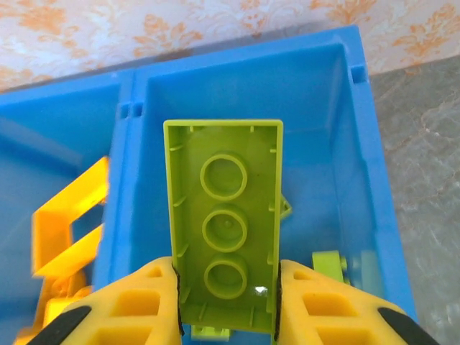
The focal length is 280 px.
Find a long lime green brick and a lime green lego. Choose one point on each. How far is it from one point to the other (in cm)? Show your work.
Long lime green brick: pixel (224, 162), depth ≈ 8.3 cm
Lime green lego: pixel (200, 333), depth ≈ 22.0 cm
Difference in the image plane ≈ 13.4 cm
Depth difference = 22.0 - 8.3 = 13.7 cm
Total distance = √(difference in the image plane² + depth difference²) = √(13.4² + 13.7²) = 19.2 cm
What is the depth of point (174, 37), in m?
0.221
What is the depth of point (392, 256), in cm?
12.9
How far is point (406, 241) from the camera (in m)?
0.227
